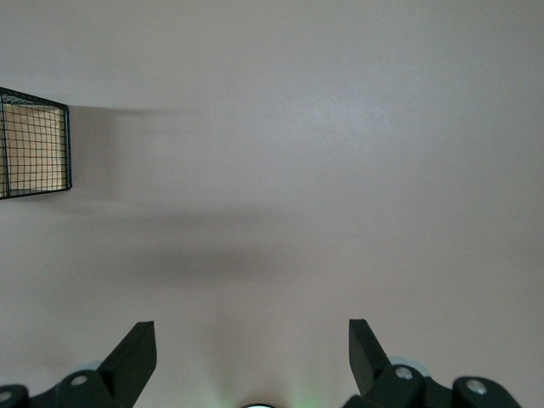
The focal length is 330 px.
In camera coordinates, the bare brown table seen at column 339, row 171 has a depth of 61.6 cm.
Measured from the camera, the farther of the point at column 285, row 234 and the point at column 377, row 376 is the point at column 285, row 234.
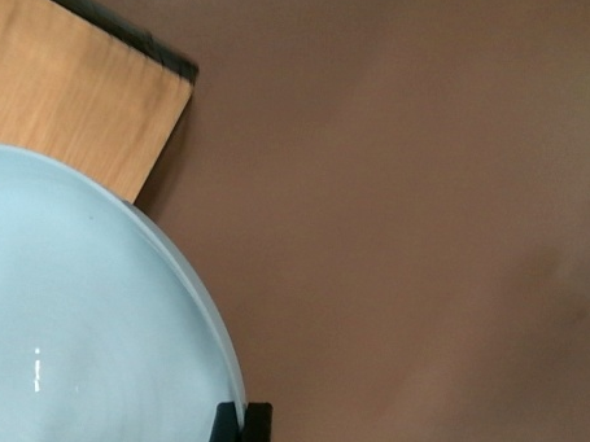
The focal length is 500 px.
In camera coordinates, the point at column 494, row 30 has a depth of 54.6 cm.
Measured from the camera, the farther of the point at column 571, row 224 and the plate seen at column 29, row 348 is the point at column 571, row 224.
